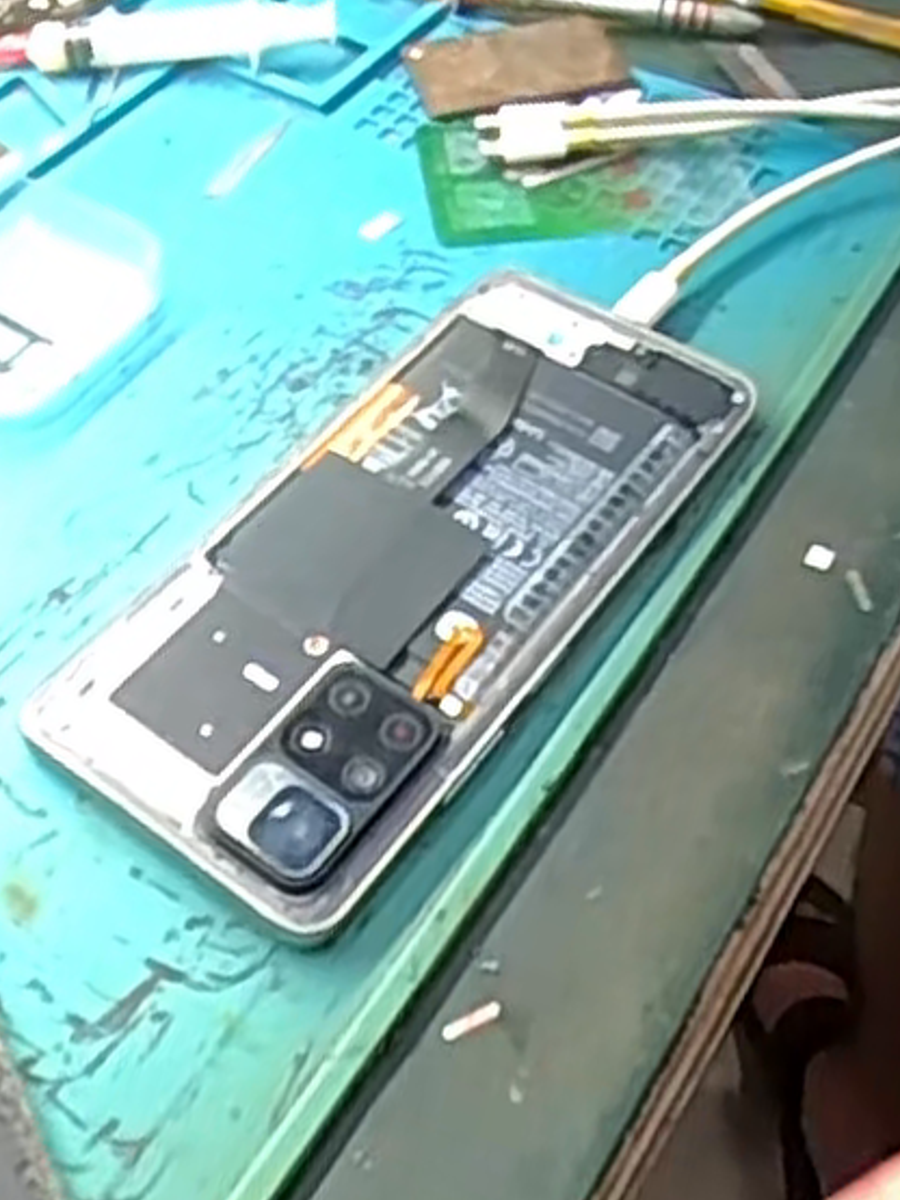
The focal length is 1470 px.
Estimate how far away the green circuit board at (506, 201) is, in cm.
39.8
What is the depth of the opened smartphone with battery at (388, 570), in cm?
30.3
